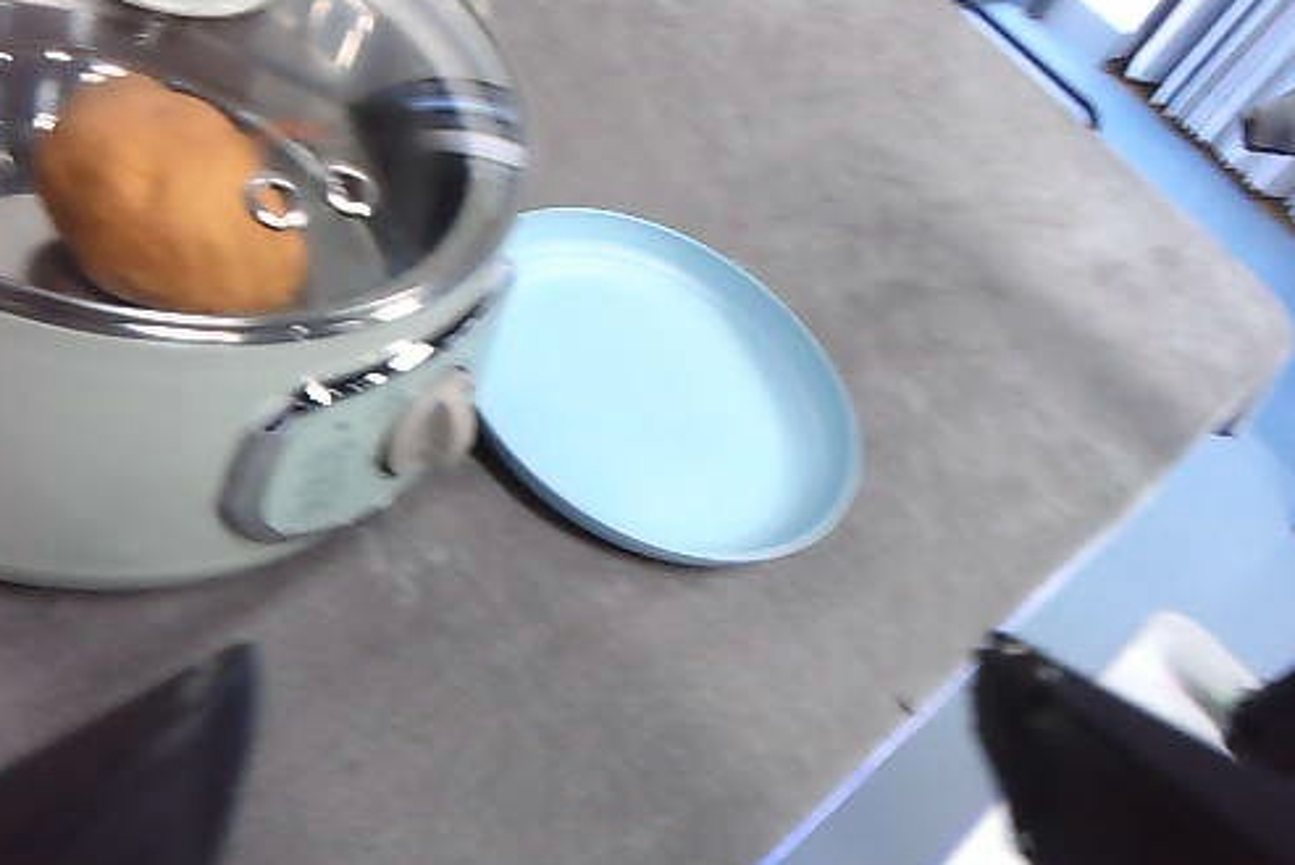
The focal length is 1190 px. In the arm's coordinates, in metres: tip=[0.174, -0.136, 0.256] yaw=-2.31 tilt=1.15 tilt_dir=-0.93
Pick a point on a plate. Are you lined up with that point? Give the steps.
Plate: at (663, 400)
Where the gripper would land if lowered straight down: below the image
Offset right in the image ≈ 0.121 m
Offset up in the image ≈ 0.311 m
Image right, in the arm's axes = (cos(yaw), sin(yaw)) = (cos(-2.31), sin(-2.31)) = (-0.674, -0.739)
Image up, in the arm's axes = (-sin(yaw), cos(yaw)) = (0.739, -0.674)
Move = offset right * image right + offset up * image up = 0.121 * (-0.674, -0.739) + 0.311 * (0.739, -0.674) = (0.148, -0.299) m
Goal = tip + move = (0.174, -0.136) + (0.148, -0.299) = (0.322, -0.435) m
Length of the move = sqrt(0.148^2 + (-0.299)^2) = 0.334 m
Lined up (within 0.02 m)? 0.334 >= 0.02, so no
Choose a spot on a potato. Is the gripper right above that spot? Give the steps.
Potato: at (143, 169)
Where the gripper would land if lowered straight down: below the image
Offset right in the image ≈ -0.097 m
Offset up in the image ≈ 0.232 m
Image right, in the arm's axes = (cos(yaw), sin(yaw)) = (cos(-2.31), sin(-2.31)) = (-0.674, -0.739)
Image up, in the arm's axes = (-sin(yaw), cos(yaw)) = (0.739, -0.674)
Move = offset right * image right + offset up * image up = -0.097 * (-0.674, -0.739) + 0.232 * (0.739, -0.674) = (0.237, -0.085) m
Goal = tip + move = (0.174, -0.136) + (0.237, -0.085) = (0.411, -0.221) m
Length of the move = sqrt(0.237^2 + (-0.085)^2) = 0.252 m
Lined up (within 0.02 m)? 0.252 >= 0.02, so no
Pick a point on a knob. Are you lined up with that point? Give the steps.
Knob: at (434, 432)
Where the gripper would land if lowered straight down: below the image
Offset right in the image ≈ 0.006 m
Offset up in the image ≈ 0.182 m
Image right, in the arm's axes = (cos(yaw), sin(yaw)) = (cos(-2.31), sin(-2.31)) = (-0.674, -0.739)
Image up, in the arm's axes = (-sin(yaw), cos(yaw)) = (0.739, -0.674)
Move = offset right * image right + offset up * image up = 0.006 * (-0.674, -0.739) + 0.182 * (0.739, -0.674) = (0.130, -0.127) m
Goal = tip + move = (0.174, -0.136) + (0.130, -0.127) = (0.304, -0.263) m
Length of the move = sqrt(0.130^2 + (-0.127)^2) = 0.182 m
Lined up (within 0.02 m)? 0.182 >= 0.02, so no
